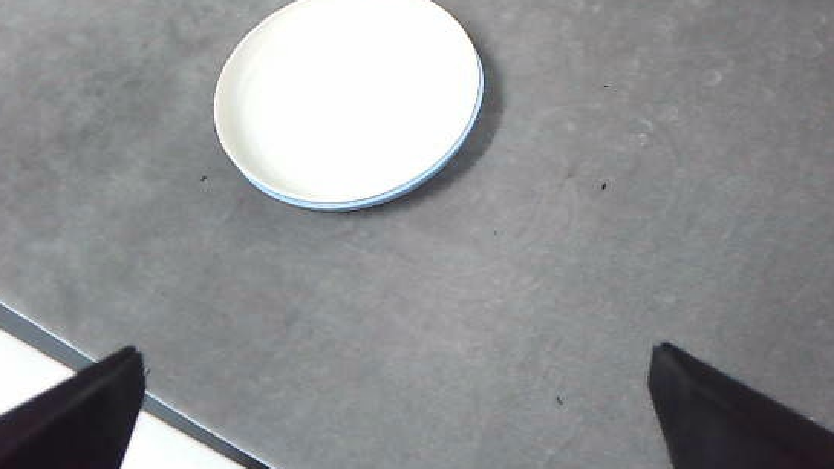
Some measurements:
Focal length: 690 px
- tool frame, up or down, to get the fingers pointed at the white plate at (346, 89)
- Down
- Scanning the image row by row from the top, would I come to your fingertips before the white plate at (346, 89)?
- No
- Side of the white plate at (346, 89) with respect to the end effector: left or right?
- Left
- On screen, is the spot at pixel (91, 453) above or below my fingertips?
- Below
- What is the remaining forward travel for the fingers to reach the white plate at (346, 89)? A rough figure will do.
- About 433 mm
